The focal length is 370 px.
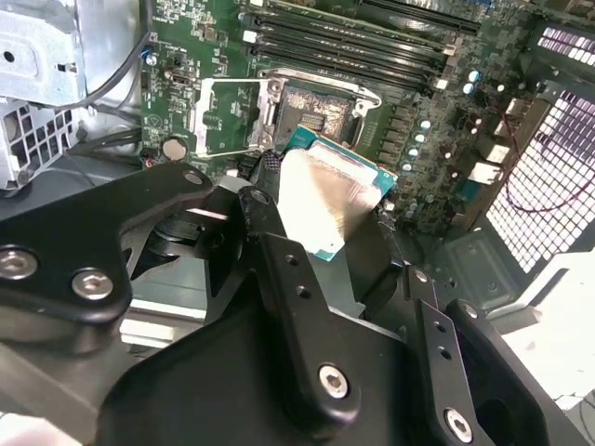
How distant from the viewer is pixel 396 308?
0.106m

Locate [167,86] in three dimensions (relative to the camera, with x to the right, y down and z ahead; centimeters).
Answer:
(-10.4, -10.9, 29.8)

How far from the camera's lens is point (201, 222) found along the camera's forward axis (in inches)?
4.07

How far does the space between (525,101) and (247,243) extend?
285mm

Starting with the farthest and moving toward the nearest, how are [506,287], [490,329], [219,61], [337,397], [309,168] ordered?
[219,61] > [506,287] > [309,168] > [490,329] > [337,397]

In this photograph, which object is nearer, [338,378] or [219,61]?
[338,378]

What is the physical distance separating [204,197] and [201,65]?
22.4 cm

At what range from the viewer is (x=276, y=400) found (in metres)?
0.062

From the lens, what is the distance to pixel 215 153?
0.332m

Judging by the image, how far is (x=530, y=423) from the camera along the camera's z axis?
3.24 inches

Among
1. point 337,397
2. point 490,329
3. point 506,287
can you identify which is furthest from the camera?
point 506,287

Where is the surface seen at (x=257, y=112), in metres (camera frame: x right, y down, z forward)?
(-0.032, -0.091, 0.309)

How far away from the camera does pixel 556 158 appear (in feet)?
0.823

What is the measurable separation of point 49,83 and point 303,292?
0.739 feet

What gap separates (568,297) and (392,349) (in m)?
0.218

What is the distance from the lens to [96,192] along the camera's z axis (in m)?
0.079

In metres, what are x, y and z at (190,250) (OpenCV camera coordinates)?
(-0.030, 0.008, 0.103)

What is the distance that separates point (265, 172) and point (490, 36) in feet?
0.778

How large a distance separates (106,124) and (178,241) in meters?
0.290

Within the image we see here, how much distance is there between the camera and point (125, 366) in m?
0.060

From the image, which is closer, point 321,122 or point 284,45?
point 284,45

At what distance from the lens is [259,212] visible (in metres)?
0.106

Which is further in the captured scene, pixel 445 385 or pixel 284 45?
pixel 284 45
